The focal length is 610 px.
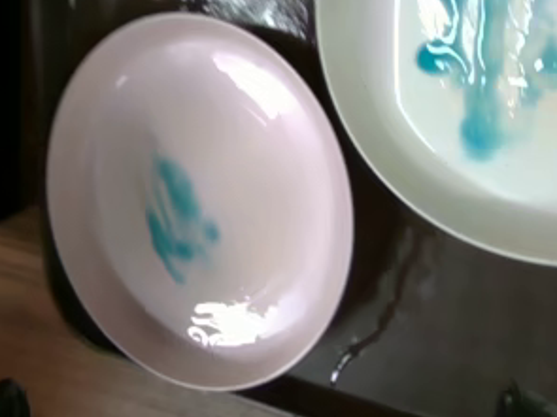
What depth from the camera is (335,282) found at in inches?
10.78

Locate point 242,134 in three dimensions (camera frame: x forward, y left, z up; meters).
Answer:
(0.292, 0.017, 0.035)

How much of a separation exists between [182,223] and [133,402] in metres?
0.126

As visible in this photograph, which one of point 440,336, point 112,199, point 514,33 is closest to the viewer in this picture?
point 514,33

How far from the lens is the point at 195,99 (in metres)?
0.300

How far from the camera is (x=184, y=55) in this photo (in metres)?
0.298

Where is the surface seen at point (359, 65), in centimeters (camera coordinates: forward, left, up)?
(25.1, -3.3, 5.9)

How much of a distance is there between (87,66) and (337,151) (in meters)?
0.143

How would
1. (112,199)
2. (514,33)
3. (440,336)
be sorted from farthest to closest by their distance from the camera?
(112,199) > (440,336) > (514,33)

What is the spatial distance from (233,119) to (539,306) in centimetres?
15.5

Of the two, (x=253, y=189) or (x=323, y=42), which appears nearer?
(x=323, y=42)

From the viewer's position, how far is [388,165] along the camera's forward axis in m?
0.243

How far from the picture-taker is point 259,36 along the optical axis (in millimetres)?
282

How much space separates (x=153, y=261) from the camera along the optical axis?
1.087ft

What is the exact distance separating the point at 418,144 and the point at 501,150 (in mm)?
32

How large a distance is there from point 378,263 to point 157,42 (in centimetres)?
15.2

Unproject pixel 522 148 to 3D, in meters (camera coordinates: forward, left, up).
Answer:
(0.228, -0.090, 0.023)

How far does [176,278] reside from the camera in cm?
32.6

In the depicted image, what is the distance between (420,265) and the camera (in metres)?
0.263

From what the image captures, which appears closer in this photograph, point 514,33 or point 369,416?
point 514,33

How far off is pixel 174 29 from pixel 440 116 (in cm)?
13.6

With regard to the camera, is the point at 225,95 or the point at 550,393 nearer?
the point at 550,393

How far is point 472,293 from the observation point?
254 millimetres
